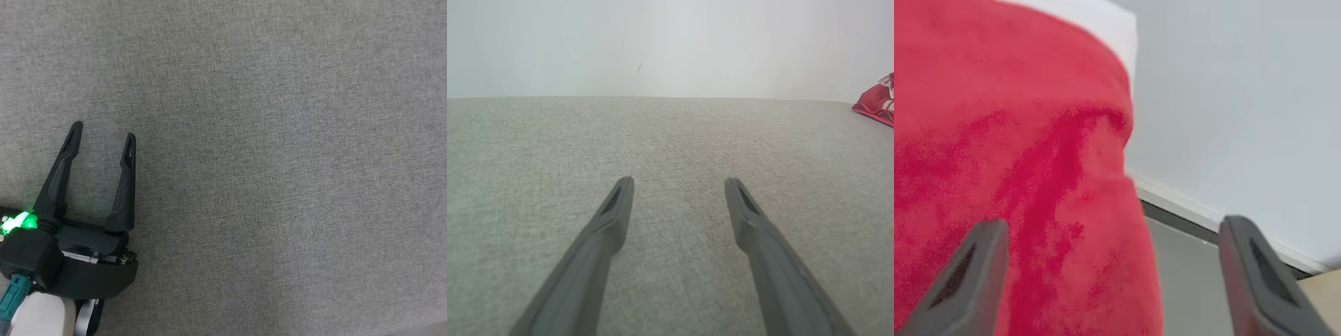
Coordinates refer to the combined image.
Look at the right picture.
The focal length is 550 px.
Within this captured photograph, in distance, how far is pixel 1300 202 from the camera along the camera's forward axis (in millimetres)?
725

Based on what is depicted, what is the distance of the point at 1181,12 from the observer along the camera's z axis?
1.557 feet

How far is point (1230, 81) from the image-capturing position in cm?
54.1

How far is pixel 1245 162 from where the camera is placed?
0.653 m

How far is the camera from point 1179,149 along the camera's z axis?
634mm

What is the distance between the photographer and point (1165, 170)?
66.8cm
